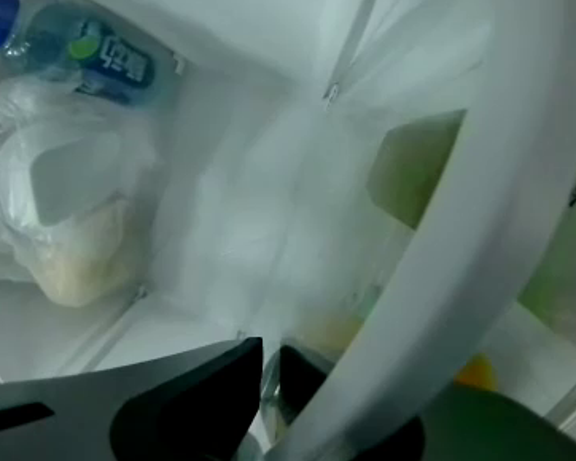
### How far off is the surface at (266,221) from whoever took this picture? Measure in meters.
0.339

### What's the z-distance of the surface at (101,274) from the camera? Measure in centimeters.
25.1

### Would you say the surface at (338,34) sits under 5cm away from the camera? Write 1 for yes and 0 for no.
0

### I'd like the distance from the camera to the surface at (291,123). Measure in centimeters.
29.2

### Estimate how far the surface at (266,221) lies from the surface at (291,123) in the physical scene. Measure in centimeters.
13.9

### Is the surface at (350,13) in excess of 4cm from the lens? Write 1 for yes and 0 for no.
1

